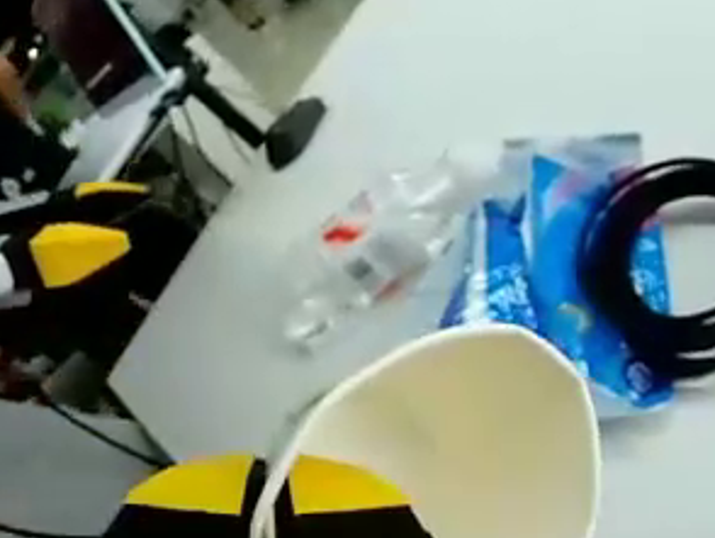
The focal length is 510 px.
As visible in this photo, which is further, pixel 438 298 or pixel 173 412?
pixel 173 412

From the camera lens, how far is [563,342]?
20.7 centimetres

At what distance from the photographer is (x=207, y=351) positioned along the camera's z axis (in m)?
0.45

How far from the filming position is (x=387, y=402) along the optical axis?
4.86 inches

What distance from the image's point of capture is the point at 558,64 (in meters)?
0.36

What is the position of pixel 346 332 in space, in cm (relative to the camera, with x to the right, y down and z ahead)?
(-0.7, 4.3, 35.4)

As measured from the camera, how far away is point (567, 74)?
1.153ft

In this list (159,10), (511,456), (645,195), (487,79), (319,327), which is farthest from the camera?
(159,10)

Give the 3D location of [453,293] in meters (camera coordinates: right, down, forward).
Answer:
(0.056, 0.015, 0.296)

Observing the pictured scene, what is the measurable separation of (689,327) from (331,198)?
33.8cm

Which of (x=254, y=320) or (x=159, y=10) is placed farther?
(x=159, y=10)

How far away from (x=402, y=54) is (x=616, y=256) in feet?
1.32

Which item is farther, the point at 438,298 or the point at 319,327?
the point at 319,327

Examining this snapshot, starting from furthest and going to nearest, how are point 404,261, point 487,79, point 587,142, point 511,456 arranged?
point 487,79
point 404,261
point 587,142
point 511,456

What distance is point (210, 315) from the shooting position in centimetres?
48.6

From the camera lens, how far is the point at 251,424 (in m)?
0.36

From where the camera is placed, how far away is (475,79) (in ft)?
1.40

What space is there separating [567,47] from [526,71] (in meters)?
0.04

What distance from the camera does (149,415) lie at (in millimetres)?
443

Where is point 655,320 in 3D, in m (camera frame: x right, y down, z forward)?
(0.133, 0.026, 0.201)

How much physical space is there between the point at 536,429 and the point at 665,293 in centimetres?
13.6

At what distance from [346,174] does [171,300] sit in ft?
0.82

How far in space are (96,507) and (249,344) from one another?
18.3 cm
